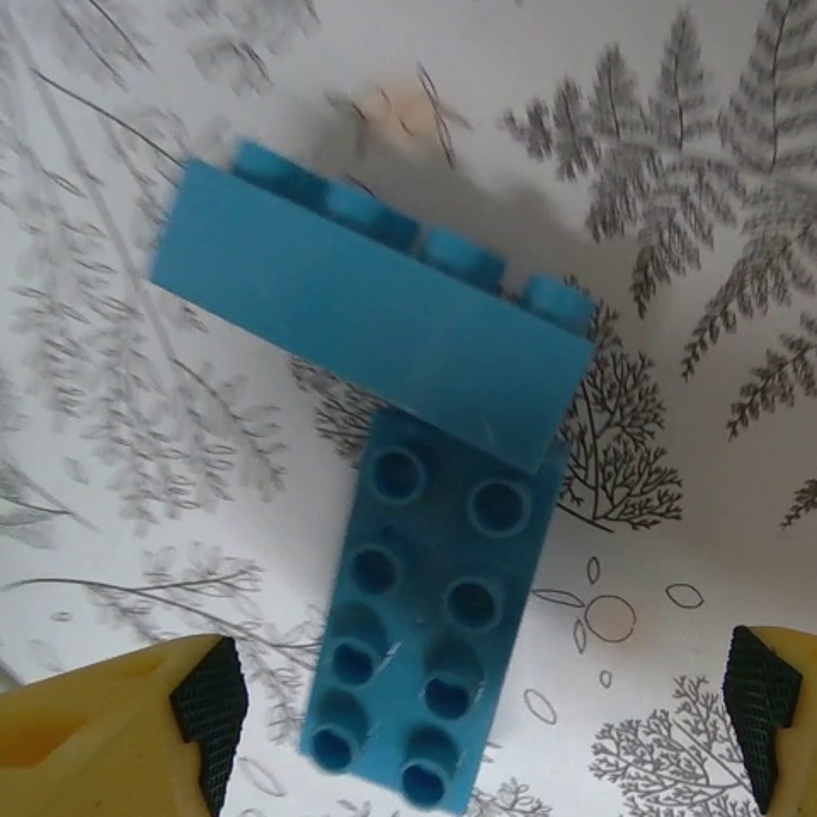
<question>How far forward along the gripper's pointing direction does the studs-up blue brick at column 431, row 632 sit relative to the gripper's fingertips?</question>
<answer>1.0 centimeters</answer>
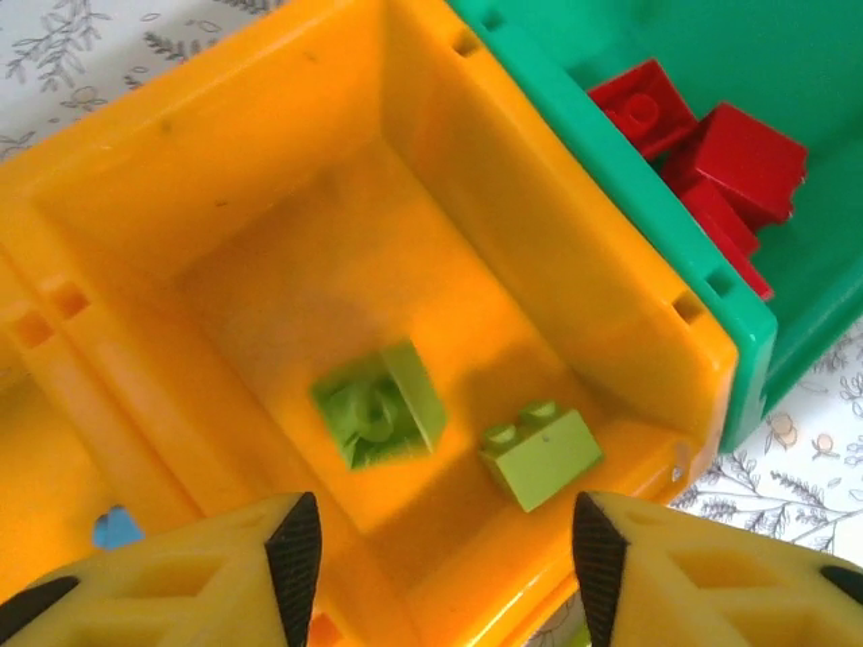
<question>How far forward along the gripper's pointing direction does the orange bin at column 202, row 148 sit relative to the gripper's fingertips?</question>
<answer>8.0 centimeters</answer>
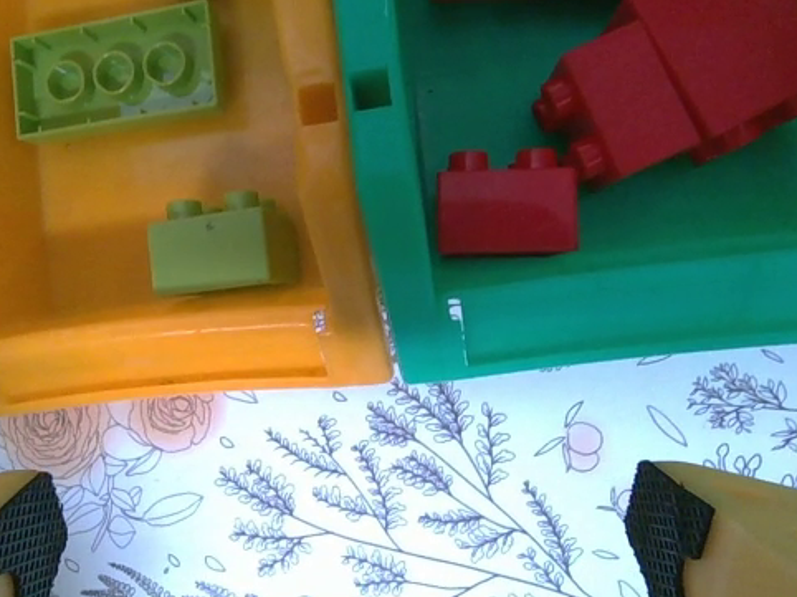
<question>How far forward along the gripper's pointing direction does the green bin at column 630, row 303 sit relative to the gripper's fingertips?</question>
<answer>5.1 centimeters</answer>
